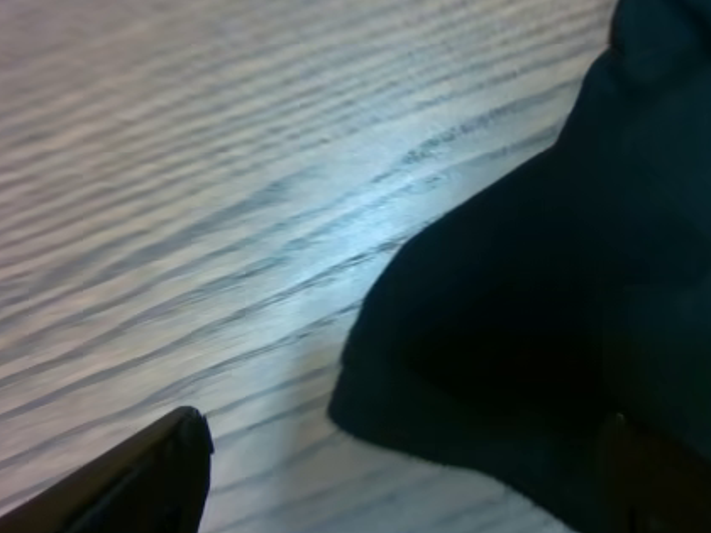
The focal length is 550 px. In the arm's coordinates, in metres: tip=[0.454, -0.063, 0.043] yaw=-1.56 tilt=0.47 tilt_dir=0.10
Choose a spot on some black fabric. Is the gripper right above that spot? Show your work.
Black fabric: at (688, 280)
Spot straight below the gripper: (411, 383)
Offset right in the picture: about 0.066 m
Offset up in the picture: about 0.026 m
Picture right, in the arm's axes = (cos(yaw), sin(yaw)) = (cos(-1.56), sin(-1.56)) = (0.011, -1.000)
Picture up, in the arm's axes = (-sin(yaw), cos(yaw)) = (1.000, 0.011)
Move = offset right * picture right + offset up * picture up = 0.066 * (0.011, -1.000) + 0.026 * (1.000, 0.011) = (0.027, -0.066) m
Target = tip + move = (0.454, -0.063) + (0.027, -0.066) = (0.481, -0.129) m
Distance to move = sqrt(0.027^2 + (-0.066)^2) = 0.071 m
Lined up (within 0.02 m)? 0.071 >= 0.02, so no
